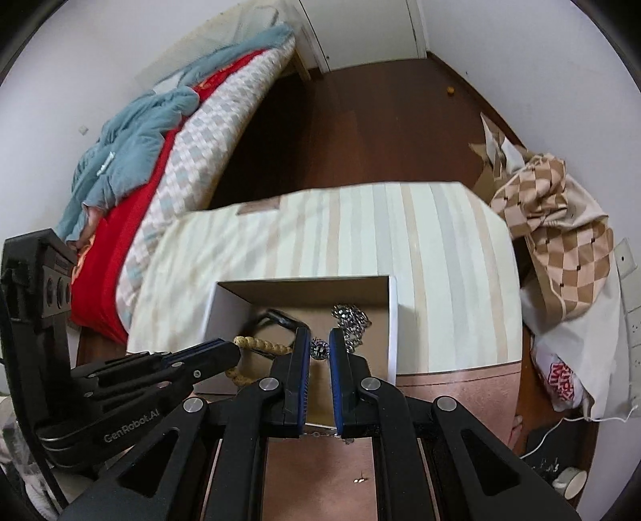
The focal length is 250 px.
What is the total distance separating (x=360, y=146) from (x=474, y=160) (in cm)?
52.1

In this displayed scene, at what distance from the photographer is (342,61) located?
4.951 ft

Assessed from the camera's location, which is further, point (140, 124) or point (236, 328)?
point (140, 124)

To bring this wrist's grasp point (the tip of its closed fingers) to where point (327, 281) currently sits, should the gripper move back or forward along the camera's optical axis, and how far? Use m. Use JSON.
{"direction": "forward", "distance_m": 0.081}

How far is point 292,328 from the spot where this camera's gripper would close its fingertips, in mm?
117

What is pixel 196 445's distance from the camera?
1.92 inches

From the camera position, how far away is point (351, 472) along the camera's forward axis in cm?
18.4

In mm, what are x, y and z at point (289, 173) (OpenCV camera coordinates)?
(-138, -456, 1078)

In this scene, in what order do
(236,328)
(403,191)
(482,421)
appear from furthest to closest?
(403,191), (236,328), (482,421)

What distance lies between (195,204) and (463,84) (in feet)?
5.304

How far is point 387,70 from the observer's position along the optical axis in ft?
4.425

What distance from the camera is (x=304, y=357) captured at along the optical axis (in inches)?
3.81

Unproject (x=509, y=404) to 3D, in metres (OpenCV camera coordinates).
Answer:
(0.187, 0.130, 0.162)

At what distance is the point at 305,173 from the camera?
3.419 ft

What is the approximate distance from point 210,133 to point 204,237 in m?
0.419

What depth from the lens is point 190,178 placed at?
516 millimetres

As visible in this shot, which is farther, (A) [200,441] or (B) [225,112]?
(B) [225,112]

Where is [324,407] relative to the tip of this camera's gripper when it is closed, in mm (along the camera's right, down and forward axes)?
(4, 96, 87)

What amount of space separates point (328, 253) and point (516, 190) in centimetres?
49.9

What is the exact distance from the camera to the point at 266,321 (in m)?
0.281

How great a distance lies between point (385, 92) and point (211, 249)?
1.476 m

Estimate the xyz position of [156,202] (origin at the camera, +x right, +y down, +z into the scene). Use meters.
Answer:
(-0.387, -0.167, 0.480)

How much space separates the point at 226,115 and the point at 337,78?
1.355m

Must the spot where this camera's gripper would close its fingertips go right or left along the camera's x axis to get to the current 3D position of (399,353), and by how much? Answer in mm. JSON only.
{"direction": "right", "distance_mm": 77}

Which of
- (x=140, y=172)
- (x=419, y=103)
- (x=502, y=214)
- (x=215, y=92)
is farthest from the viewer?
(x=419, y=103)

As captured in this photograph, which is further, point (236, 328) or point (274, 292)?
point (236, 328)

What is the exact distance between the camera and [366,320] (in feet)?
0.802
